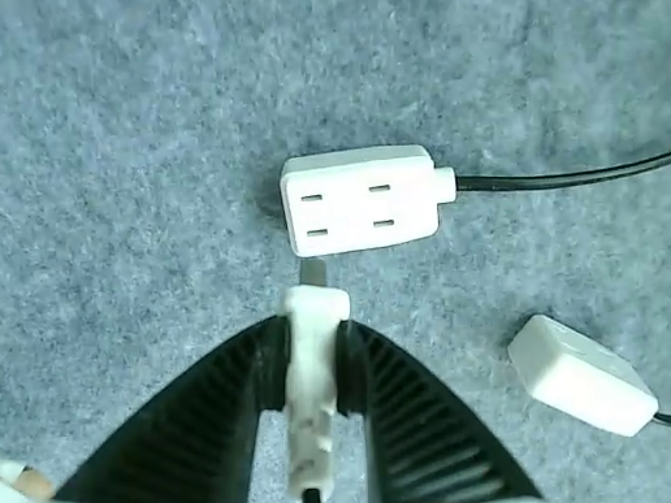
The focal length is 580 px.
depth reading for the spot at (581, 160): 207 millimeters
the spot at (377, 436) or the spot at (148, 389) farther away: The spot at (148, 389)
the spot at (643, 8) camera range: 190 millimeters
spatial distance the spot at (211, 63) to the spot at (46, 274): 95 millimeters
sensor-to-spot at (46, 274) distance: 209 millimeters
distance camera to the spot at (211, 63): 187 millimeters
